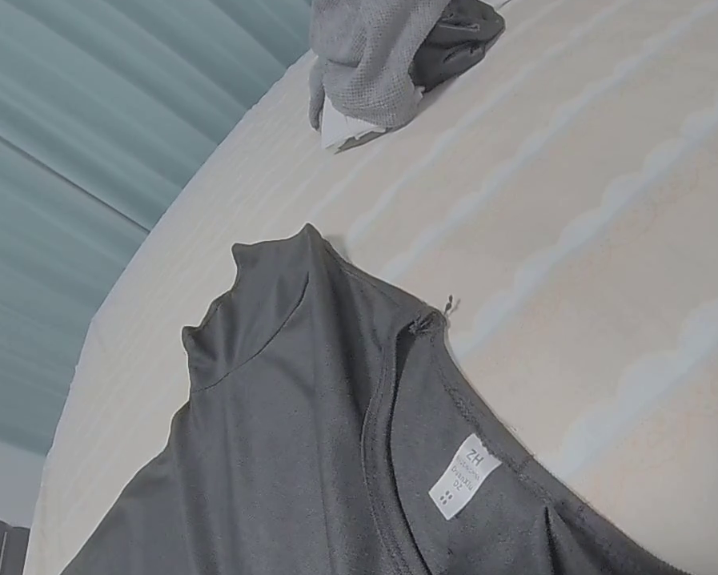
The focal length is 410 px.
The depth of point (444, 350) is 0.192 m.
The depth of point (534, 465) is 0.131 m.
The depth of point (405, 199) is 0.298 m.
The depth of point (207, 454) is 0.287 m.
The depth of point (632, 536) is 0.096 m.
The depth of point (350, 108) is 0.372 m.
